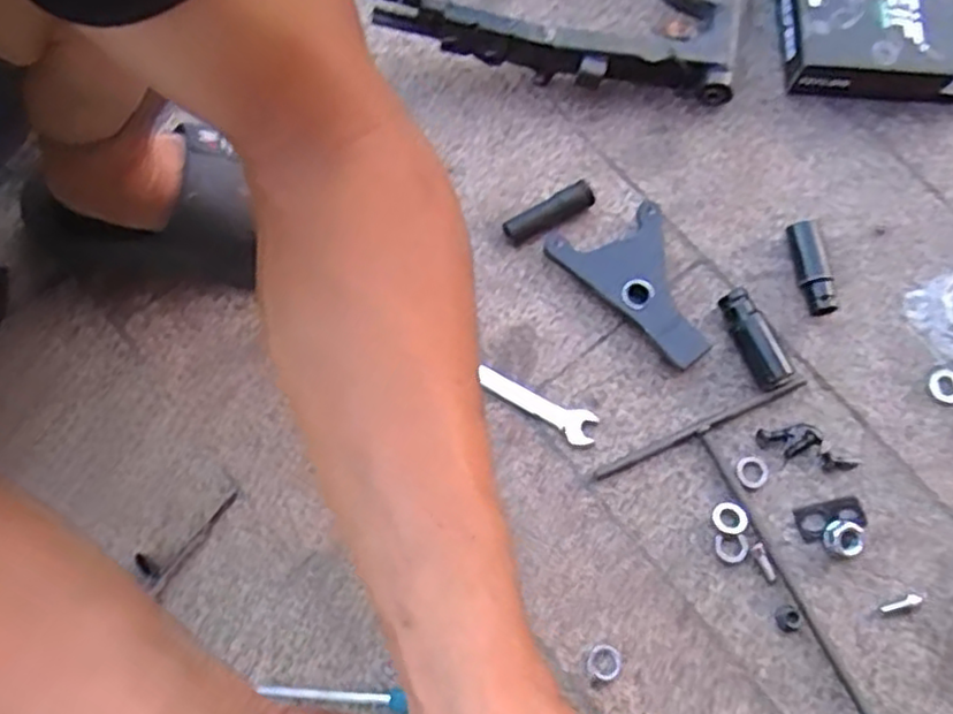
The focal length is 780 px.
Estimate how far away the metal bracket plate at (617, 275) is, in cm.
61.1
